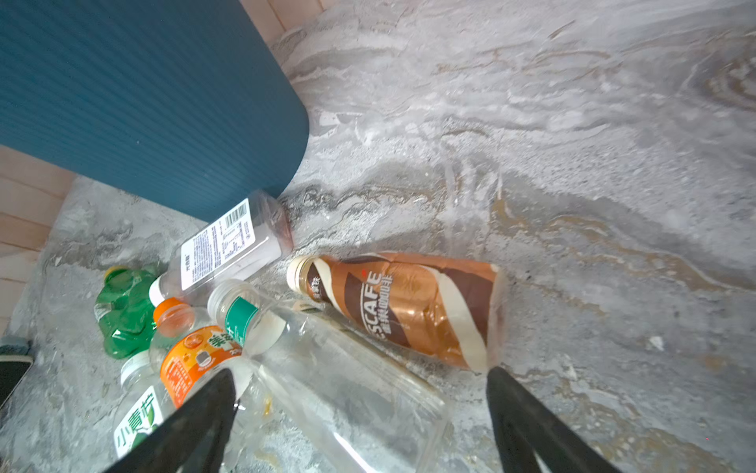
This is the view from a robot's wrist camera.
In this photo, the way the green lime label at 242,311 must go, left or right, to reach the lime bottle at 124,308 is left.
to get centred horizontally in the frame, the white label at 226,237 needs to go right.
Considering only the image's vertical axis, the way the white label at 226,237 lies from the green lime label at 242,311 is up.
